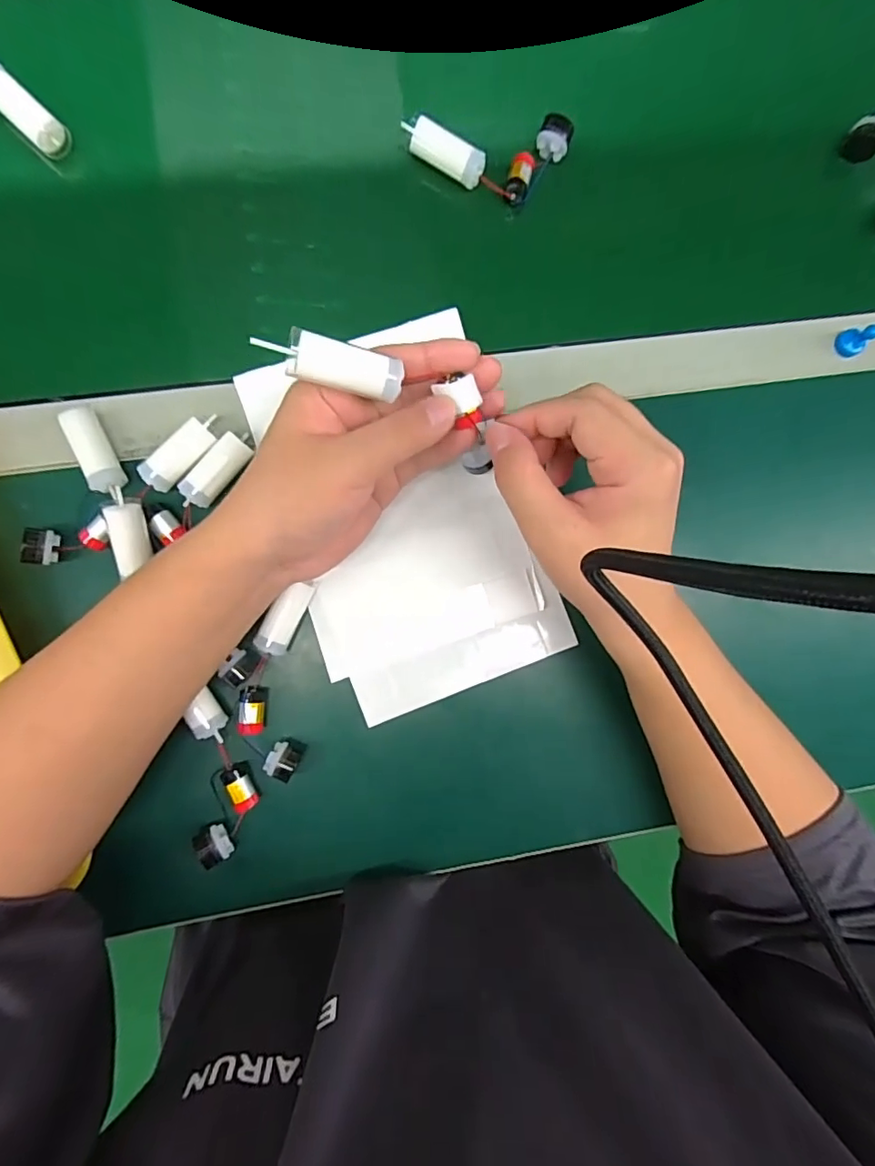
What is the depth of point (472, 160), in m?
0.34
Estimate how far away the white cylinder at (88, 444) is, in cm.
32.3
